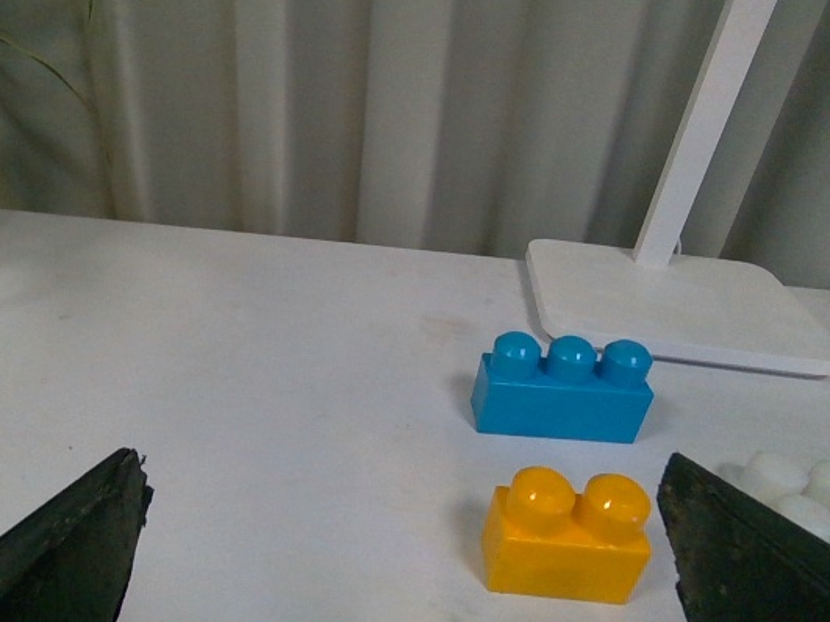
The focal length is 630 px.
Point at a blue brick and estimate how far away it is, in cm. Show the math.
Pixel: (568, 394)
Edge pixels: (475, 380), (651, 393)
Apparent size = √((651 - 475)² + (393 - 380)²) = 176 px
Physical size ≈ 10.0 cm
Depth = focal length · physical size / apparent size = 630 · 10.0 / 176 = 35.8 cm
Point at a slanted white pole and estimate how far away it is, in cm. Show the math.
Pixel: (658, 246)
Edge pixels: (686, 108), (724, 123)
Apparent size = √((724 - 686)² + (123 - 108)²) = 41 px
Physical size ≈ 3.2 cm
Depth = focal length · physical size / apparent size = 630 · 3.2 / 41 = 49.2 cm
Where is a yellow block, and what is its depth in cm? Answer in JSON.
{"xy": [558, 543], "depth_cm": 26.6}
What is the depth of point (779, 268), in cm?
63.3
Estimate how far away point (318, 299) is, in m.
0.510
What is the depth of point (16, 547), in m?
0.074
